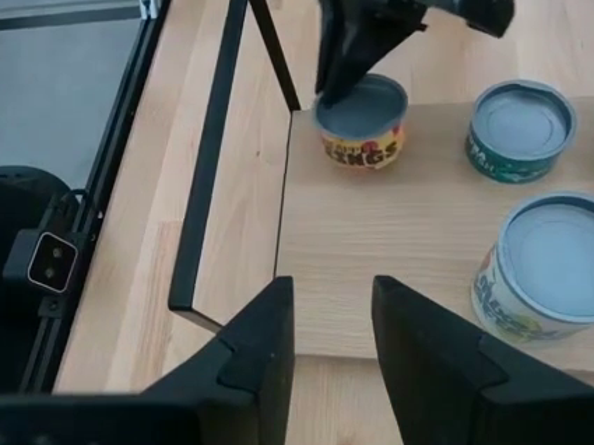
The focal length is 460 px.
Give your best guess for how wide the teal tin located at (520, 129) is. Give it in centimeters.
Approx. 6.3 centimeters
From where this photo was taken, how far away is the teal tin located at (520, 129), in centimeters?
Approx. 30.7 centimeters
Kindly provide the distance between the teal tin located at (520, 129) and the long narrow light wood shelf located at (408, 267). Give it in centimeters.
Approx. 12.1 centimeters
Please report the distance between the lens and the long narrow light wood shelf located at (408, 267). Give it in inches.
Approx. 12.1 inches
